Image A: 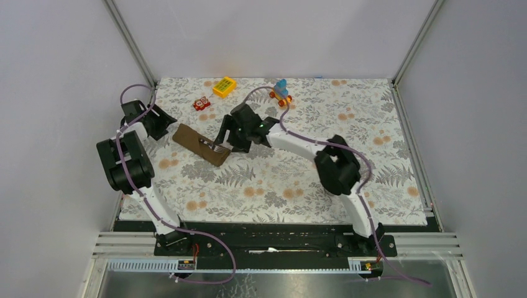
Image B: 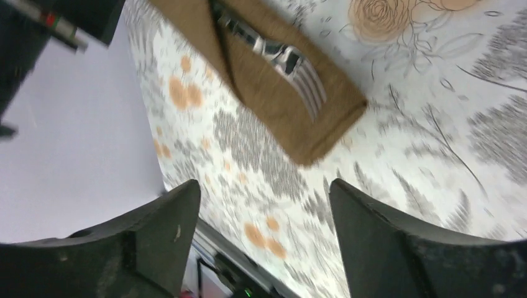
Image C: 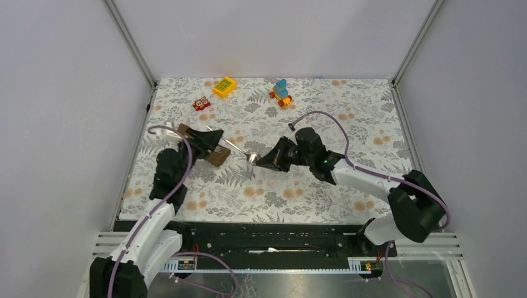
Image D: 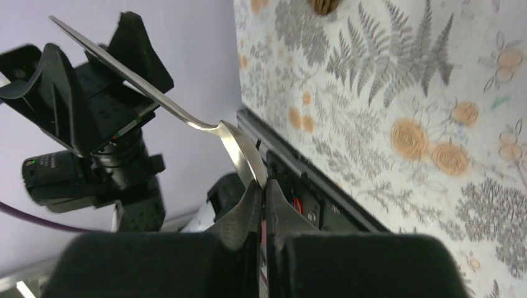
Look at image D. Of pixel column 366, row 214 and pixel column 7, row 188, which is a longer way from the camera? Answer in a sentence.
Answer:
Given pixel column 366, row 214 and pixel column 7, row 188, the farther one from the lens is pixel column 7, row 188.
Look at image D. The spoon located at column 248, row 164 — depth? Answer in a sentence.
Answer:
The spoon located at column 248, row 164 lies at roughly 14.0 centimetres from the camera.
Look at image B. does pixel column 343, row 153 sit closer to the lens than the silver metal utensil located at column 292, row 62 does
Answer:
No.
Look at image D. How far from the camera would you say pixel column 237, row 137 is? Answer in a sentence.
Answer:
From the lens, pixel column 237, row 137 is about 14.4 centimetres away.
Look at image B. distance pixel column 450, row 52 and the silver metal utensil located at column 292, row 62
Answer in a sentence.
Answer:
A straight line from pixel column 450, row 52 to the silver metal utensil located at column 292, row 62 would be 9.4 centimetres long.
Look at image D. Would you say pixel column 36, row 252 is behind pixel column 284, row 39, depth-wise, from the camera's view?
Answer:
Yes.
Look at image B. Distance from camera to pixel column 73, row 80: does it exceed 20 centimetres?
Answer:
Yes.
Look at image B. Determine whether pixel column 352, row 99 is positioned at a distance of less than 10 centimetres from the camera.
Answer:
No.
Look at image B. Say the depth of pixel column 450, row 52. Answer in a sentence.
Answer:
From the lens, pixel column 450, row 52 is about 14.5 centimetres away.
